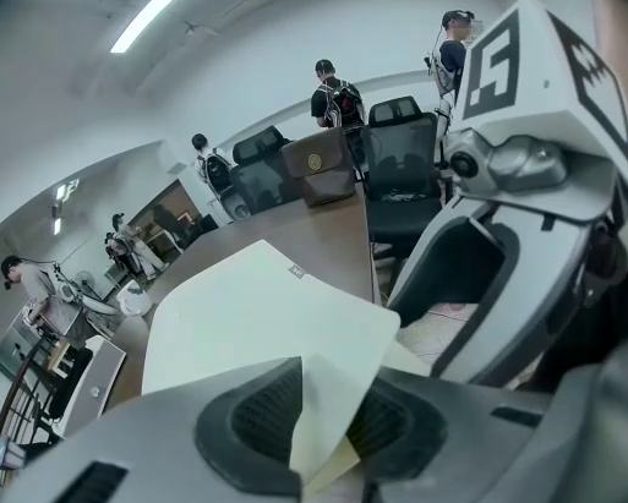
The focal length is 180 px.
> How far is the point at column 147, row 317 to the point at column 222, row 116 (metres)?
Estimated: 3.07 m.
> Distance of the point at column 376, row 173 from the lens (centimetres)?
Its depth is about 116 cm.
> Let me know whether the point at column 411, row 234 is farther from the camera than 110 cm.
nope
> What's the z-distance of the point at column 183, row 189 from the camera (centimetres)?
The camera is 306 cm from the point at column 183, row 189.
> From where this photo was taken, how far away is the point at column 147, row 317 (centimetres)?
Roughly 39 cm from the viewpoint.
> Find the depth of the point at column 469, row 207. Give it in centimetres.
The camera is 10 cm from the point at column 469, row 207.
